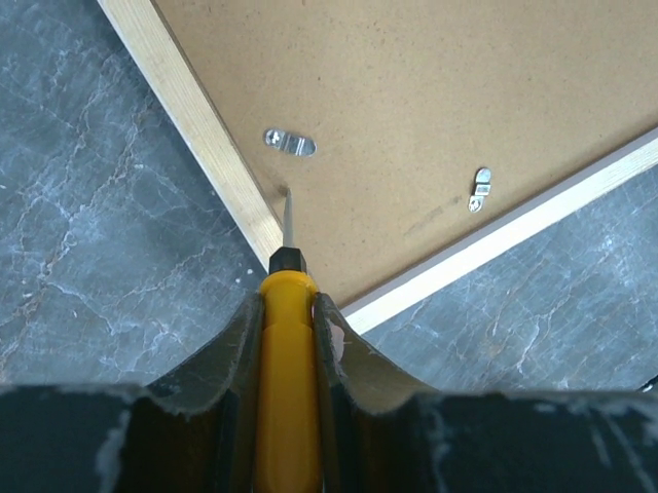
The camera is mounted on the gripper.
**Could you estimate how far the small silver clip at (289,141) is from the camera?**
19.0 centimeters

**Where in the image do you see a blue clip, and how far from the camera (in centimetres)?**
I don't see any blue clip in this image.

